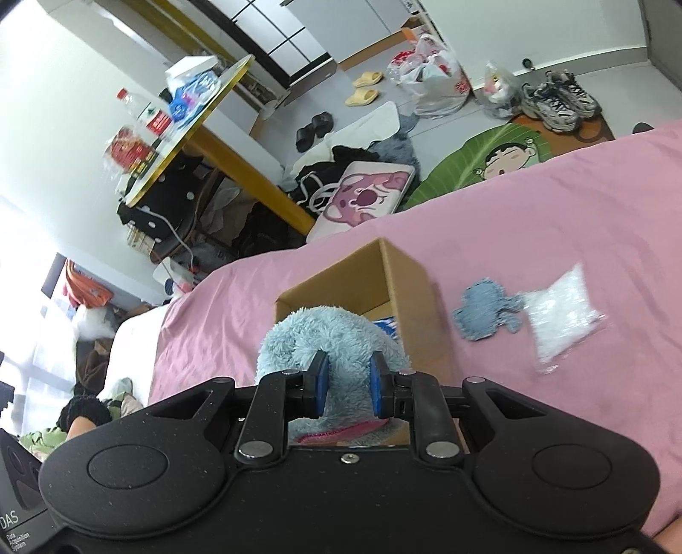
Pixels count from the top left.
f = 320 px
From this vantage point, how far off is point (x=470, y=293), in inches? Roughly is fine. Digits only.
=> 12
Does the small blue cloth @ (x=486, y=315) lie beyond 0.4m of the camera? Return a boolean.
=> false
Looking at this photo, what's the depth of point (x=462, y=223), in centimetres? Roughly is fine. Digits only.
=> 35
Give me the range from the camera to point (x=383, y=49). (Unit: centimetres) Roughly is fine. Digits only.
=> 183
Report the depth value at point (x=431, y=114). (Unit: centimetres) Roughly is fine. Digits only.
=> 116
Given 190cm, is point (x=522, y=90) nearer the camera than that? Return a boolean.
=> true
